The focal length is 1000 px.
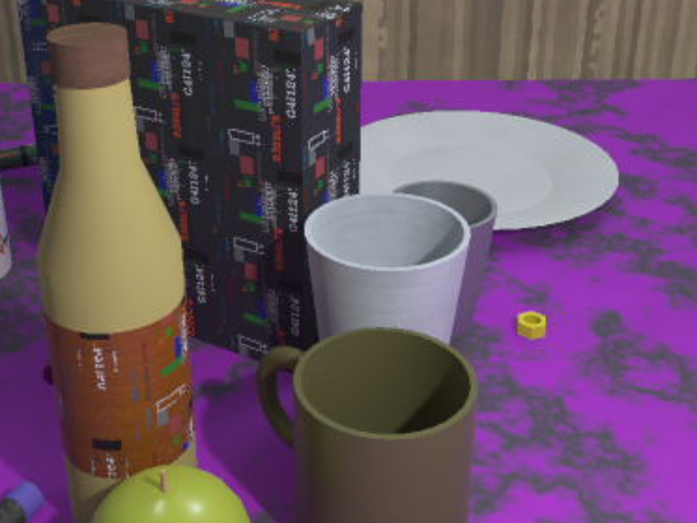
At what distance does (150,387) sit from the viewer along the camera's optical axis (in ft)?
1.39

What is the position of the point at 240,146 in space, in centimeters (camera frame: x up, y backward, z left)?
(6.0, -51.8, 5.7)

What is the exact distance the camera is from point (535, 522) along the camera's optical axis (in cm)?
47.9

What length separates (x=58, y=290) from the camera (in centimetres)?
39.7

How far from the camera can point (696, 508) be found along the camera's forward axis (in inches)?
19.24

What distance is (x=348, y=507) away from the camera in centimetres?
42.4

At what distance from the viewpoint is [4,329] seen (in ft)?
2.00

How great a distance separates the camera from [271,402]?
492 mm

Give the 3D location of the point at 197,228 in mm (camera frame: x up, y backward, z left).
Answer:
(19, -561, 86)

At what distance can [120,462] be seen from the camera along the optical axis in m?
0.43

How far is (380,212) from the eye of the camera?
1.744 feet

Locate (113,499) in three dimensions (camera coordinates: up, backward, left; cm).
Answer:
(-9.4, -40.5, 9.4)

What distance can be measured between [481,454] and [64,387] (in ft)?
0.70
